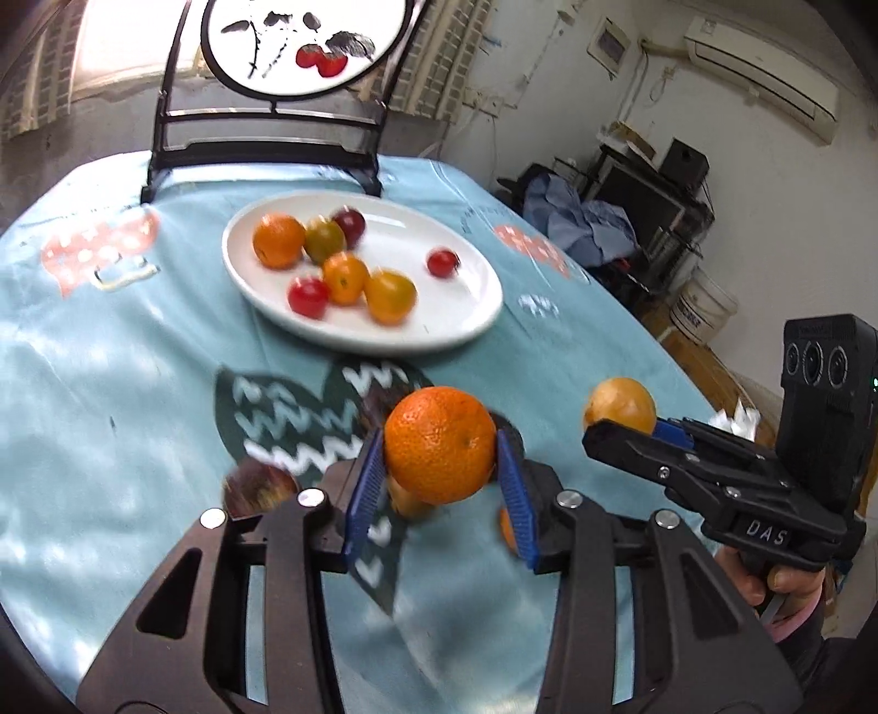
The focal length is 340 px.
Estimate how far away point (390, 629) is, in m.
0.113
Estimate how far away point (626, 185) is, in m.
1.244
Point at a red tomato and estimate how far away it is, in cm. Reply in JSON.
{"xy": [309, 293], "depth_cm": 21.5}
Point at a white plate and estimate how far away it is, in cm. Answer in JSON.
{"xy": [455, 308], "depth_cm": 30.6}
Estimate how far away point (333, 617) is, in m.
0.110
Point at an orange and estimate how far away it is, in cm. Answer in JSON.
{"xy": [440, 435], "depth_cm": 10.8}
